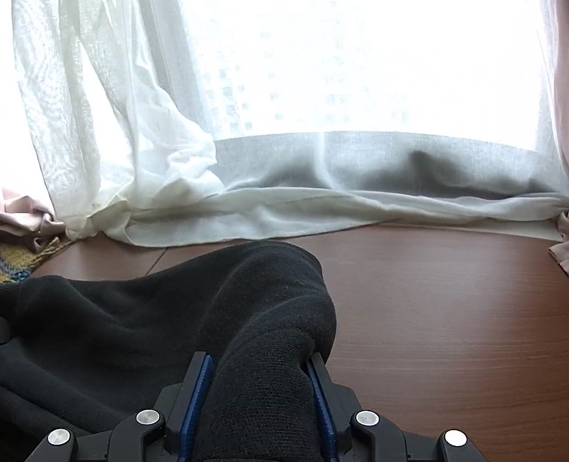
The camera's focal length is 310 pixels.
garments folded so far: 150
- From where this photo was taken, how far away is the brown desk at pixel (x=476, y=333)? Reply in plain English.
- The distance between the lens and the brown desk at pixel (x=476, y=333) is 24.5 cm.
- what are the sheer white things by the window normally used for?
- softening light and giving privacy
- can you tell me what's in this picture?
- a gripper is around a bunched-up piece of black fabric on a brown wooden surface, with sheer white curtains and a bright window behind it.
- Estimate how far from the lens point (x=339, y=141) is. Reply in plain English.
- Looking through the camera, point (x=339, y=141) is about 45.8 cm away.
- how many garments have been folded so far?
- 150 garments
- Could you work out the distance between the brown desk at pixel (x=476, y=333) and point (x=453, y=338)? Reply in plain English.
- Point (x=453, y=338) lies at a distance from the brown desk at pixel (x=476, y=333) of about 2.8 cm.
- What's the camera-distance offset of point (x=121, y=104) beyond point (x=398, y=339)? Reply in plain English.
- In this image, point (x=121, y=104) is behind point (x=398, y=339) by roughly 15.6 cm.
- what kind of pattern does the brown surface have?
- wood grain
